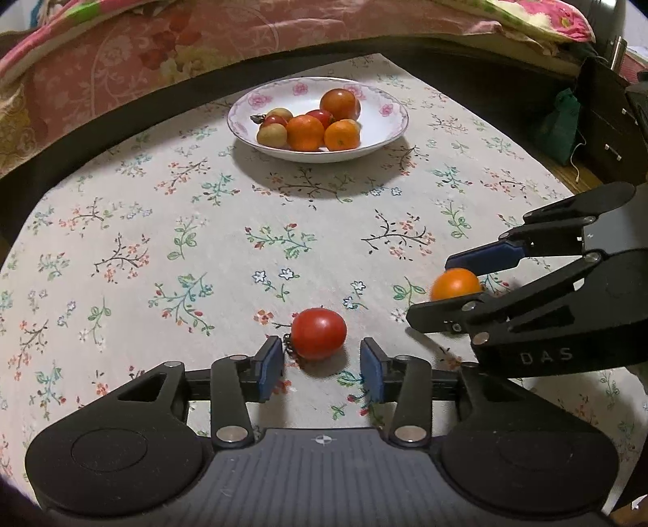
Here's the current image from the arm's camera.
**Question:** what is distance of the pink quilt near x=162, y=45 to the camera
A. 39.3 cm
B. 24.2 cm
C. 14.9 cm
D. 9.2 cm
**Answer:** B.

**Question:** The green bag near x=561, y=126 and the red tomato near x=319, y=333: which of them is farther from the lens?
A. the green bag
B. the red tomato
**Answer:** A.

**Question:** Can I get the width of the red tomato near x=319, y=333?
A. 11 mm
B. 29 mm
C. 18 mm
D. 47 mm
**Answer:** B.

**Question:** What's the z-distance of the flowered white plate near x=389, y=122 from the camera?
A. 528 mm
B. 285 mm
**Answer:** B.

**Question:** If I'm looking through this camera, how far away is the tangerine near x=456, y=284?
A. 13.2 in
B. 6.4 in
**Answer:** B.

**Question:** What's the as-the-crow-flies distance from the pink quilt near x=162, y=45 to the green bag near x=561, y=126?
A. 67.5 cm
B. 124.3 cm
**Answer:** B.

